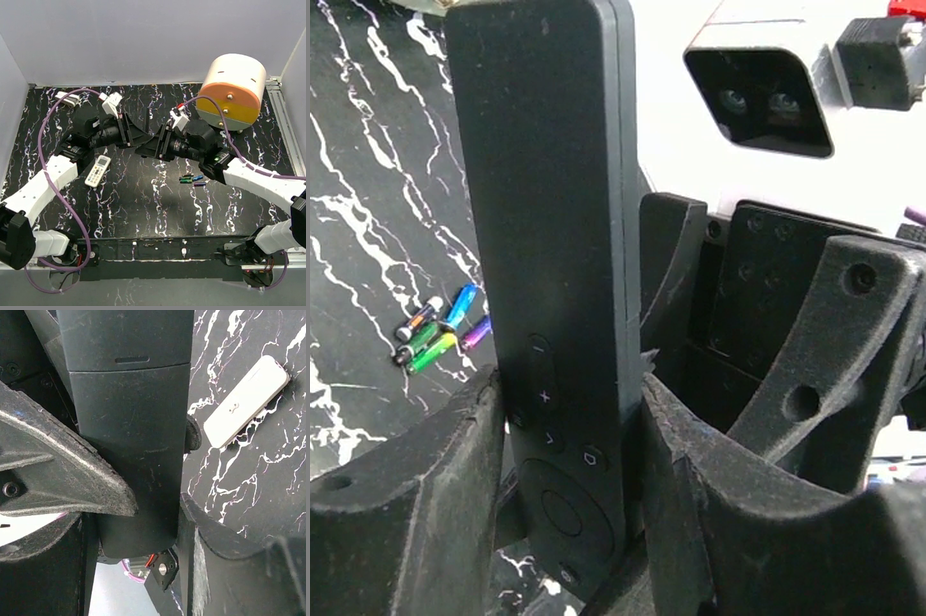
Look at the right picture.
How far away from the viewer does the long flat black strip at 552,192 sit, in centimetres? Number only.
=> 10.2
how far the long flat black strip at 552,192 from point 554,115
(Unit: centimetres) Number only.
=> 1.4
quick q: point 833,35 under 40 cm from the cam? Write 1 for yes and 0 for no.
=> 1
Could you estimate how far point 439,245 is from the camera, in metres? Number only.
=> 0.423
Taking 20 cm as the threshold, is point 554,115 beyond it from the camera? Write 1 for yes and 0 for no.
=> 0
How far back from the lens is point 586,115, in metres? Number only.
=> 0.092
